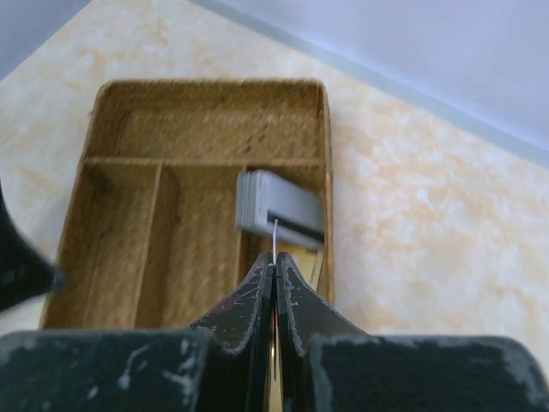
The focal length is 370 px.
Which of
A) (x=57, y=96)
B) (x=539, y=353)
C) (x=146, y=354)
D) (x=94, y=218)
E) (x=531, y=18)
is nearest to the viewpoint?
(x=146, y=354)

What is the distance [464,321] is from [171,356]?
15.25 inches

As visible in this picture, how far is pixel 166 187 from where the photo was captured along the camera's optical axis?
0.390m

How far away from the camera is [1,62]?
0.525 m

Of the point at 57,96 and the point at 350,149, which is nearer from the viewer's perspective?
the point at 350,149

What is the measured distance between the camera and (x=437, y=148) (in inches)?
16.78

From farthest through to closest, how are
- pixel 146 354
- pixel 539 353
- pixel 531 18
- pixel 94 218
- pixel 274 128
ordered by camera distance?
pixel 274 128 → pixel 94 218 → pixel 539 353 → pixel 531 18 → pixel 146 354

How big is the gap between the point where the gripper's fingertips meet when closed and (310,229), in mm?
227

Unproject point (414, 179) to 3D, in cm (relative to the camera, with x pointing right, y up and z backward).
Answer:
(15.8, 2.9, -41.3)

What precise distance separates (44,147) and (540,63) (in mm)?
551

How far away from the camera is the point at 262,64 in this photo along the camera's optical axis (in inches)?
19.43

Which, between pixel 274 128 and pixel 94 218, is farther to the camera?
pixel 274 128

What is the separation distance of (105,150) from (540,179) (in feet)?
1.620

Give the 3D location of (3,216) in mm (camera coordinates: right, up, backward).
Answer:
(-155, -6, -215)

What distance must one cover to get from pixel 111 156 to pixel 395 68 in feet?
1.154

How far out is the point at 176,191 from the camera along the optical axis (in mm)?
412

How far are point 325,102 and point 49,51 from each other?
40.9 cm

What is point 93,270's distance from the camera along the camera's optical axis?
399 millimetres

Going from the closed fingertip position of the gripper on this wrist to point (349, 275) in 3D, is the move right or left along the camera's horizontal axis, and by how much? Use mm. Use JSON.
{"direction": "right", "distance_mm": 76}

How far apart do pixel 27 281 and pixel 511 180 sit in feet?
1.516

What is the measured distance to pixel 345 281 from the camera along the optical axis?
1.233 ft

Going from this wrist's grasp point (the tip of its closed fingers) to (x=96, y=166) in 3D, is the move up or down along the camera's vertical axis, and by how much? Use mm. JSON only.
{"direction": "up", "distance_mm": 63}

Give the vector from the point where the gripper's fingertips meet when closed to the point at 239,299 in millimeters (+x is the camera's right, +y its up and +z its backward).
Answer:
(-9, -2, 55)

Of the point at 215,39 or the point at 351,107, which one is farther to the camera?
the point at 215,39

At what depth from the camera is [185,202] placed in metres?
0.421

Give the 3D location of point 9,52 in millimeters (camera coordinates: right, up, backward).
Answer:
(-373, 216, -531)

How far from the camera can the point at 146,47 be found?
1.703ft
